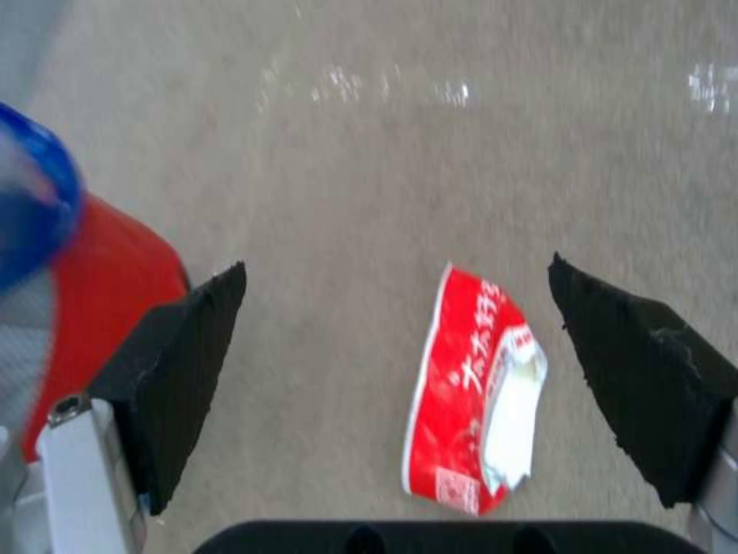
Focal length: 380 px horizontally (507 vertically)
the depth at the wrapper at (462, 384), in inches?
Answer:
Roughly 13.1 in.
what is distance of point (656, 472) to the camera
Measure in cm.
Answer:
Roughly 8.1 cm.
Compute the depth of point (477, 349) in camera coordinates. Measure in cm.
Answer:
Roughly 33.5 cm.
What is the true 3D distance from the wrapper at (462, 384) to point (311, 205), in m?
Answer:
Roughly 0.239 m.
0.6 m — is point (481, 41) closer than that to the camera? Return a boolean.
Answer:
True
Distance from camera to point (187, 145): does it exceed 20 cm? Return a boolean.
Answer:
True
